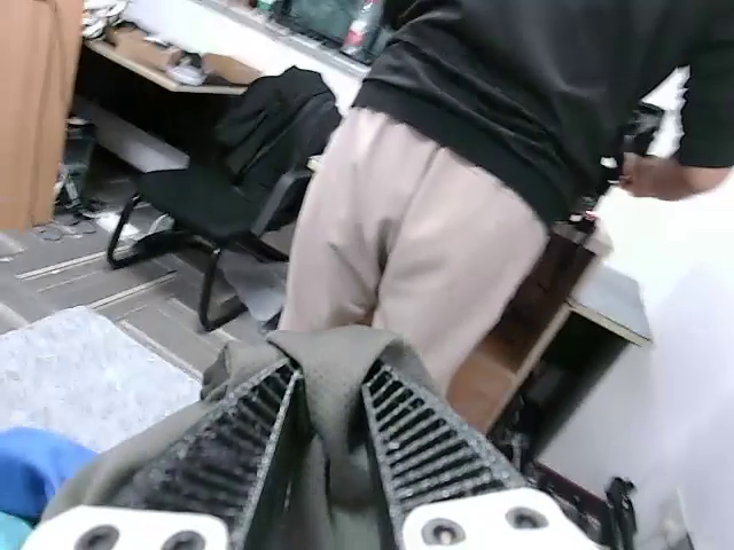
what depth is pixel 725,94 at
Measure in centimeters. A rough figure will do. Around 57 cm.
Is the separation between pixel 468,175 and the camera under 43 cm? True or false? false
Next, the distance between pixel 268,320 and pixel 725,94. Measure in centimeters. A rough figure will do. Roughly 139 cm in a straight line.
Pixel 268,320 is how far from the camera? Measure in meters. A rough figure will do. It's about 1.73 m away.
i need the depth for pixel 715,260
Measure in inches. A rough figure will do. It's about 53 in away.
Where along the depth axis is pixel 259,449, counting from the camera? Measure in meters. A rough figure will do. Close to 0.09 m.
